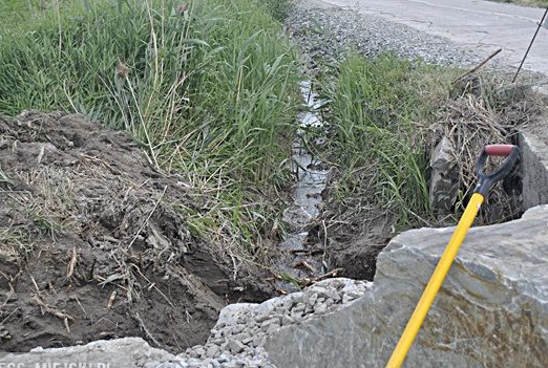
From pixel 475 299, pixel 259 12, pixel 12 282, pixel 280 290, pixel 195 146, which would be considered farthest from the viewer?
pixel 259 12

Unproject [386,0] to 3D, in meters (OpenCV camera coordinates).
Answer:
(2.16, -3.51, 15.96)

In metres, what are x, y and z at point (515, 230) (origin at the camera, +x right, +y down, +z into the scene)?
(0.91, 0.17, 3.15)

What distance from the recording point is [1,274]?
4.36m

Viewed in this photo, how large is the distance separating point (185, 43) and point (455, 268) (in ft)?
15.1

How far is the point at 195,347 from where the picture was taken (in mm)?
4216

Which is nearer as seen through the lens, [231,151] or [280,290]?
[280,290]

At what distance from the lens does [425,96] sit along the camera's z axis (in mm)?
6778

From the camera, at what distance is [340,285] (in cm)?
450

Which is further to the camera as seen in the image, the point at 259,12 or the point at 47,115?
the point at 259,12

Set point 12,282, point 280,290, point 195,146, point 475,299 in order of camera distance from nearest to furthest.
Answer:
1. point 475,299
2. point 12,282
3. point 280,290
4. point 195,146

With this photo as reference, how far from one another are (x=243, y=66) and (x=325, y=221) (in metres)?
1.71

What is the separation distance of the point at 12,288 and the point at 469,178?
10.3 ft

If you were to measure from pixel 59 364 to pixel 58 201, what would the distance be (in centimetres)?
124

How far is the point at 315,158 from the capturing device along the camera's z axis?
7.81m

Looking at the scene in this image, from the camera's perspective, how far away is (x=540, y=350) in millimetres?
2799

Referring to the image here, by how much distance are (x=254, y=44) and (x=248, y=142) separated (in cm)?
136

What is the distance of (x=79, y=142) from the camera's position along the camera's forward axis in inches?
223

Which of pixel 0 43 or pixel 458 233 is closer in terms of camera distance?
pixel 458 233

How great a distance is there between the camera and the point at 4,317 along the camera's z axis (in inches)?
167

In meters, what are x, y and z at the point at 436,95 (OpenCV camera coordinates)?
(1.29, -0.70, 6.67)

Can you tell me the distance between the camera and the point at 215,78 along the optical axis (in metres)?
7.14

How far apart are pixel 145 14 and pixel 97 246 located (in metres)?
2.99
